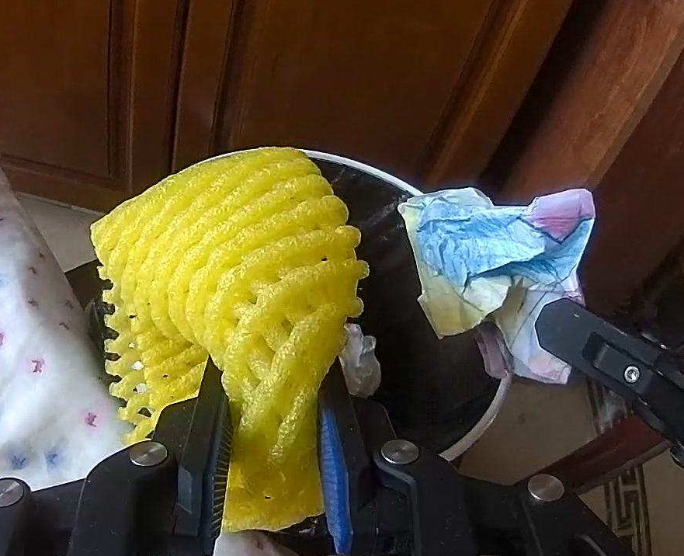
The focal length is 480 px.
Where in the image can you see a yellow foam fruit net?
[241, 269]

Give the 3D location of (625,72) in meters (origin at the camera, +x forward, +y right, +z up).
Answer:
(0.495, 0.366, 0.242)

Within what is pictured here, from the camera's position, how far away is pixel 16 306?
0.194 meters

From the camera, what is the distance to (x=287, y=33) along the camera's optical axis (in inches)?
20.95

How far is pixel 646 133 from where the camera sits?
19.22 inches

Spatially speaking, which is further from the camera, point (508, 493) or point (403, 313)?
point (403, 313)

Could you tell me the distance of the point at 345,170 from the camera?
300mm

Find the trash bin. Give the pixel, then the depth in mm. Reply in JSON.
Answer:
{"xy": [483, 411], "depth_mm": 216}

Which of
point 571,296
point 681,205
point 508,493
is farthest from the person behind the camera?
point 681,205

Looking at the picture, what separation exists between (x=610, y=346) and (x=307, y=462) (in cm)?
9.6

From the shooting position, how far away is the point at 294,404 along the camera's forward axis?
0.100 meters

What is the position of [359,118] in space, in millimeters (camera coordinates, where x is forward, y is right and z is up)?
(626, 26, 211)

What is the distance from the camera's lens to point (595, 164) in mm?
559

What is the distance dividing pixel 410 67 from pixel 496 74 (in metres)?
0.114

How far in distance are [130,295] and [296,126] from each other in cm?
55.4

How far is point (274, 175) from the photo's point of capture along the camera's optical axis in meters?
0.122

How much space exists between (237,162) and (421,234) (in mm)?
69

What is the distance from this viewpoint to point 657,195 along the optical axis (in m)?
0.560

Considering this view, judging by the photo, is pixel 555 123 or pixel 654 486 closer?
pixel 555 123
